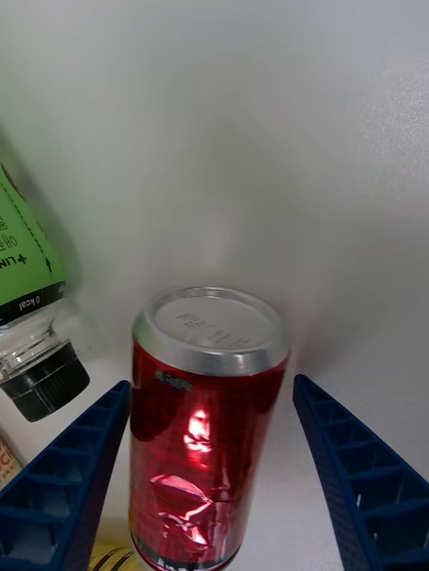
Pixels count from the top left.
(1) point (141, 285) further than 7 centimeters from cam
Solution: Yes.
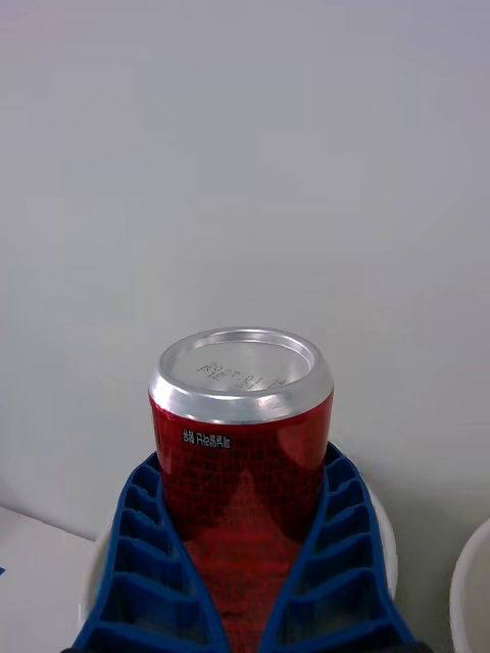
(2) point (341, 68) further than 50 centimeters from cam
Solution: No.
